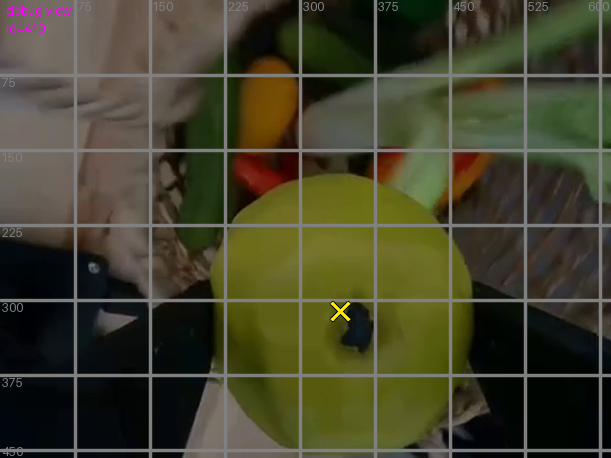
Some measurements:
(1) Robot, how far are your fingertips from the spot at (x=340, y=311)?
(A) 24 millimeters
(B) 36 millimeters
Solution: (A)
